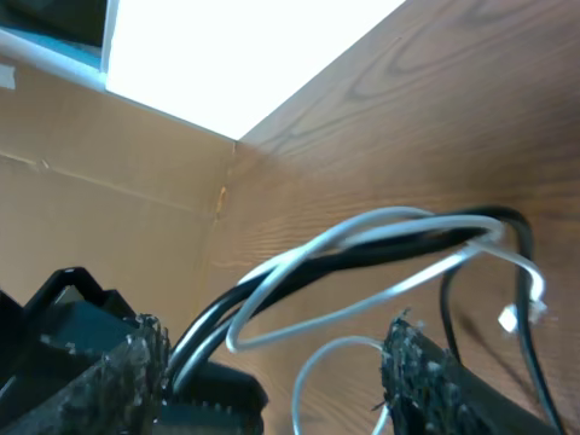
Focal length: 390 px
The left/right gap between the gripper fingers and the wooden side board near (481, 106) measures 19.6 cm right.
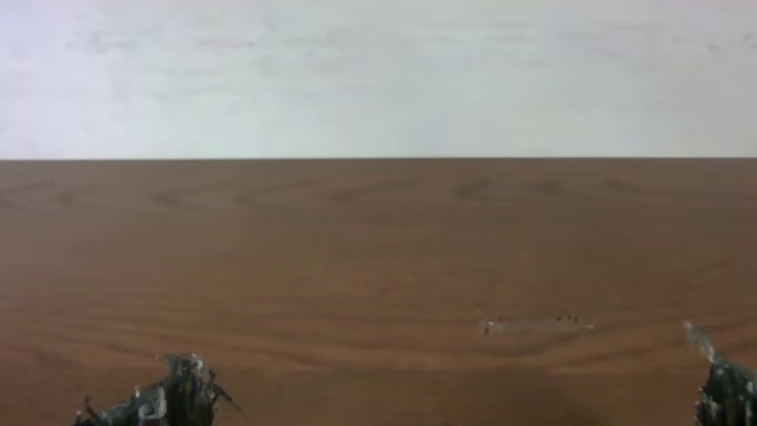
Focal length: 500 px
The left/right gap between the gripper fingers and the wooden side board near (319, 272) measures 10.5 cm left.
